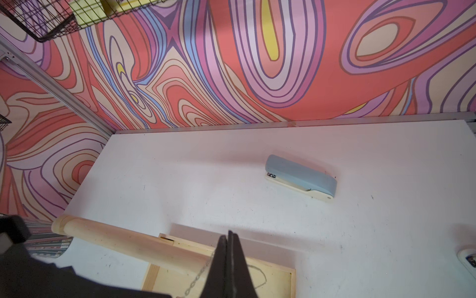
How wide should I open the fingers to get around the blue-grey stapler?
Approximately 2.3 in.
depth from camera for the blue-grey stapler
Approximately 14.0 in.
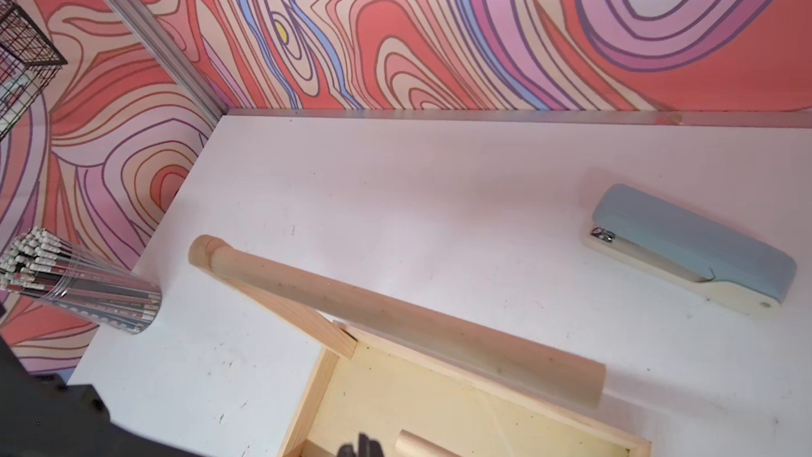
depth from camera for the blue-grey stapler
Approximately 13.1 in.
